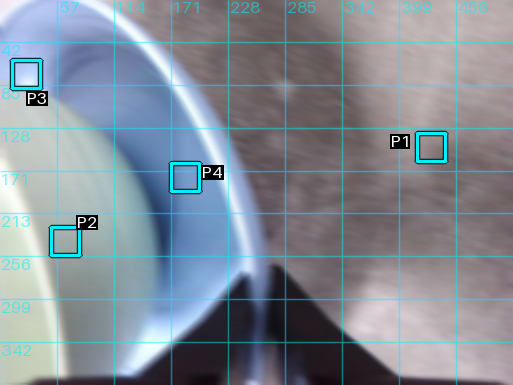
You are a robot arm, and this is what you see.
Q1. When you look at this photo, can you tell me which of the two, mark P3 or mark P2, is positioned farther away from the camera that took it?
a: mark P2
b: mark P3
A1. b

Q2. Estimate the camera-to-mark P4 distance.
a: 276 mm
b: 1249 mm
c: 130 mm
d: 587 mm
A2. c

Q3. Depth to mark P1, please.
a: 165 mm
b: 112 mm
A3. b

